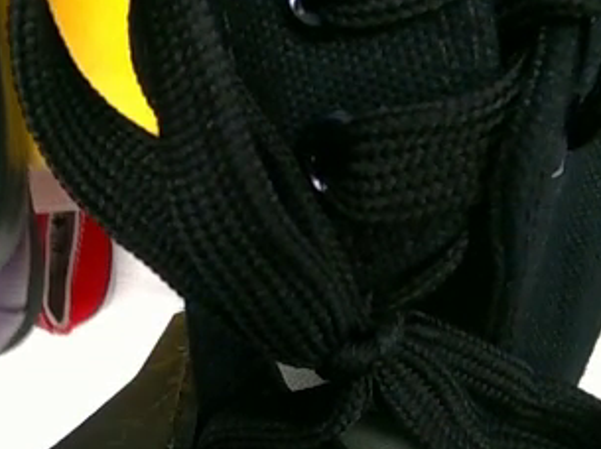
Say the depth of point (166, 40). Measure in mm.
66 millimeters
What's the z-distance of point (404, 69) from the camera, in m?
0.071 meters
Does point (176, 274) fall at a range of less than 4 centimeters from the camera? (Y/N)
N
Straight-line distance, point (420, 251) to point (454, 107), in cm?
1.5 centimeters
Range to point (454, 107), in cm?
7.1 centimeters
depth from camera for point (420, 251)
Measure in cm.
7.7 centimeters
